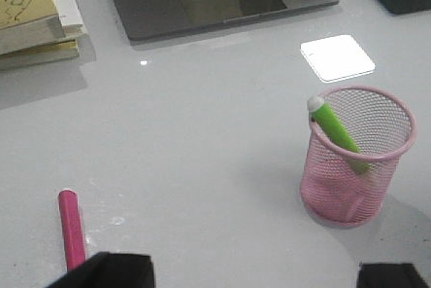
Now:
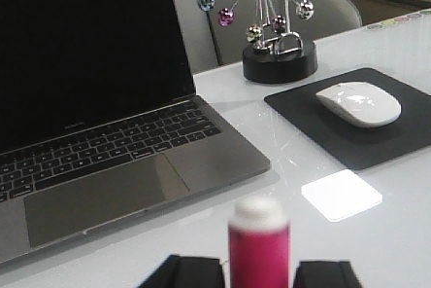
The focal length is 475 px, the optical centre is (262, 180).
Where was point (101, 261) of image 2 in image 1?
[236, 40]
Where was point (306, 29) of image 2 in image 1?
out of view
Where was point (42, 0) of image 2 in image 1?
out of view
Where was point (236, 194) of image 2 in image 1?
[315, 15]
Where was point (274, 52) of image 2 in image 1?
out of view
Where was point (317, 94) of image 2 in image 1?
out of view
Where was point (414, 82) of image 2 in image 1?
out of view
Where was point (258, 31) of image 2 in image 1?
out of view
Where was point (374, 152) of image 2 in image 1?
[407, 4]
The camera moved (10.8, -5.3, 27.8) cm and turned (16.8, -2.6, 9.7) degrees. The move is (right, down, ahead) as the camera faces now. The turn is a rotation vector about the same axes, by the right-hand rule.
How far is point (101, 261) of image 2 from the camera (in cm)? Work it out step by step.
In image 1: (236, 40)
Lens distortion: small
Without the rotation = (236, 40) rotated by (-16.8, 2.6, -9.7) degrees = (248, 187)
Shift in x = 248 - 101 = 147 px
Pixels from centre = 248 - 262 = -14 px
Depth = (focal length × move right - pixels from centre × move ahead) / shift = (475 × 10.8 - (-14) × 27.8) / 147 = (5130 - (-389.2)) / 147 = 5519.2 / 147 = 37.5 cm
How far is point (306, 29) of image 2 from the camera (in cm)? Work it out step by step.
In image 1: out of view, so can't triangulate
Depth by eye ≈ 87.1 cm
